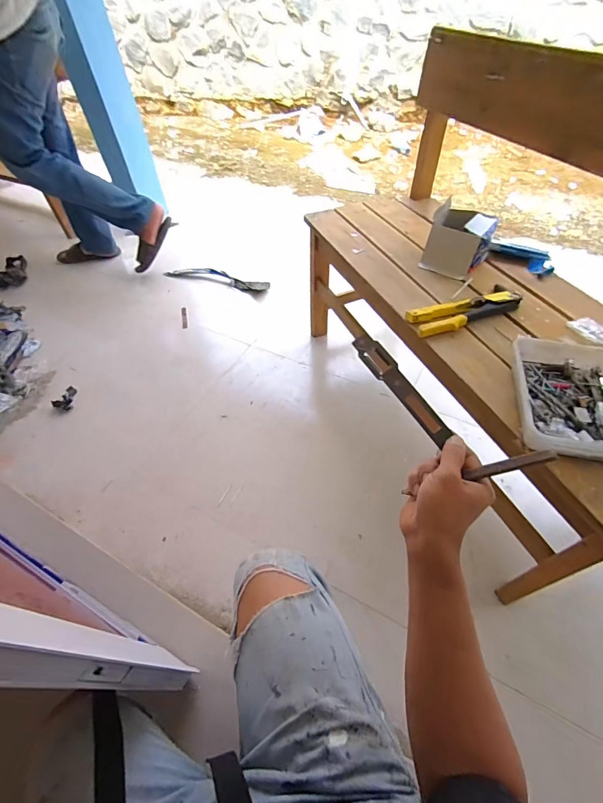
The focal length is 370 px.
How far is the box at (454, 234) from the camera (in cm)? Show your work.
Edges: (469, 210), (446, 277)
Physical size parallel to the image plane ≈ 17.0 cm
Size in the image = √((469 - 446)² + (277 - 210)²) = 71 px
Depth = focal length · physical size / size in the image = 370 · 17.0 / 71 = 88.6 cm
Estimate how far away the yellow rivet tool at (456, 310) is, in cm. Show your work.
Edges: (414, 327), (521, 296)
Physical size parallel to the image plane ≈ 23.2 cm
Size in the image = √((521 - 414)² + (327 - 296)²) = 111 px
Depth = focal length · physical size / size in the image = 370 · 23.2 / 111 = 77.3 cm
